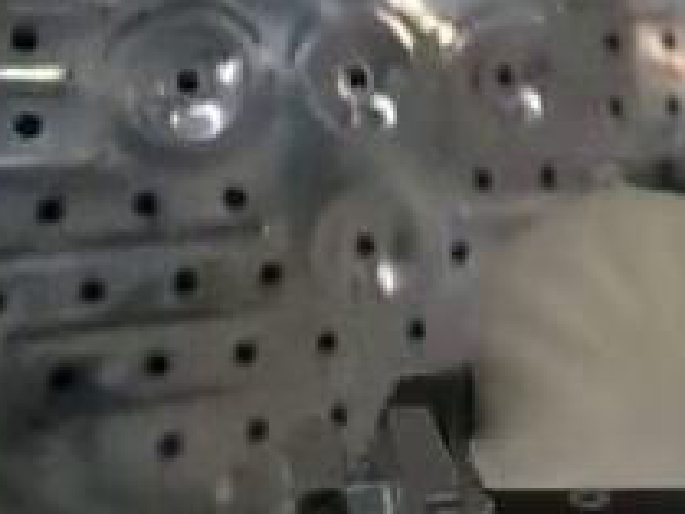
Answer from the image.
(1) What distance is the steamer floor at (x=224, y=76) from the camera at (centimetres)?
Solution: 32.5 cm.
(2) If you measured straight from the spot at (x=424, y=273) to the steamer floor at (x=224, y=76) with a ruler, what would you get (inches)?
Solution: They're about 3.4 in apart.
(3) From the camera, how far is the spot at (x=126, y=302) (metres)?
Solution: About 0.323 m from the camera.
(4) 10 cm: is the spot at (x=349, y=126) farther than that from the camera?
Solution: Yes
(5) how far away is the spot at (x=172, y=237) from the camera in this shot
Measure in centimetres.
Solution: The depth is 32.5 cm.
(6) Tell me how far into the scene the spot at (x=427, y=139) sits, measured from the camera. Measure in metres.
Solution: I'd estimate 0.348 m.
